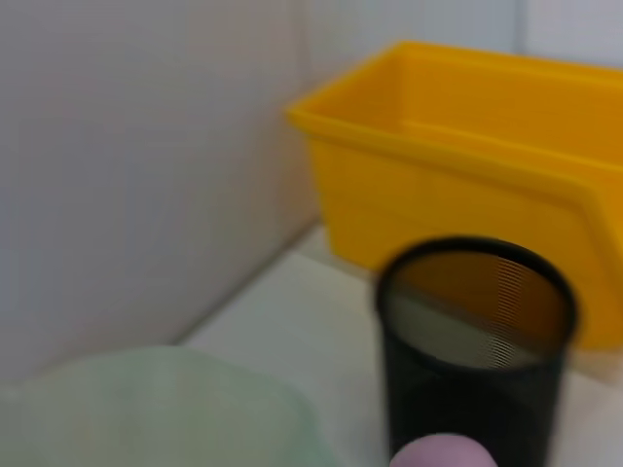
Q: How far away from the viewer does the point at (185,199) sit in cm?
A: 36.2
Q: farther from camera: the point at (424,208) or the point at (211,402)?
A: point at (424,208)
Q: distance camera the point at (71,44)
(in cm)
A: 27.9
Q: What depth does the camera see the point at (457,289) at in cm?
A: 29.6
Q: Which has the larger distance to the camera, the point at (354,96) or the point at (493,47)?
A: point at (493,47)
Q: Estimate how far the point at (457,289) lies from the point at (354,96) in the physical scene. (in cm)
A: 17.8
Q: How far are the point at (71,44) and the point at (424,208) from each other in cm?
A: 20.7
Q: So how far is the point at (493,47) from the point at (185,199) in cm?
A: 46.1
